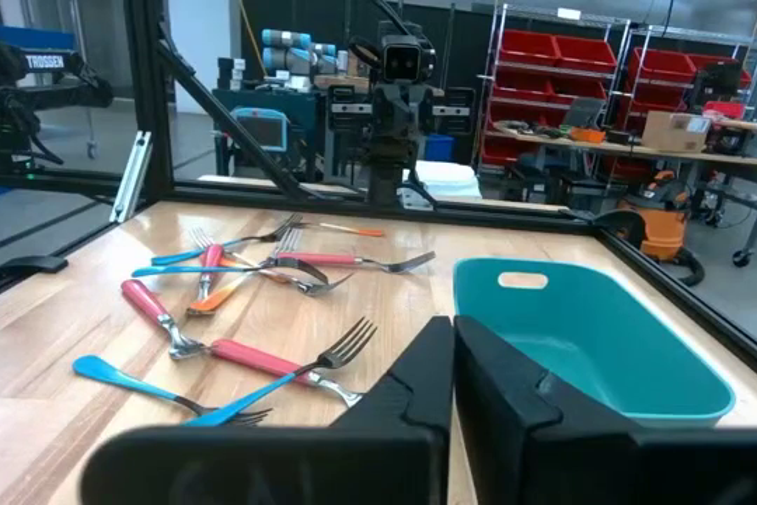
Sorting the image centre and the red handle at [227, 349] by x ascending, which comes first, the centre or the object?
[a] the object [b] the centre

a

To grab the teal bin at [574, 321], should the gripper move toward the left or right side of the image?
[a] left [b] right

b

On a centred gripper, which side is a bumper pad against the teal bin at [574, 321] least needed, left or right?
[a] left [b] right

a

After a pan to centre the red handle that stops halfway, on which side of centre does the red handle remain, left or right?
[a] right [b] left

b

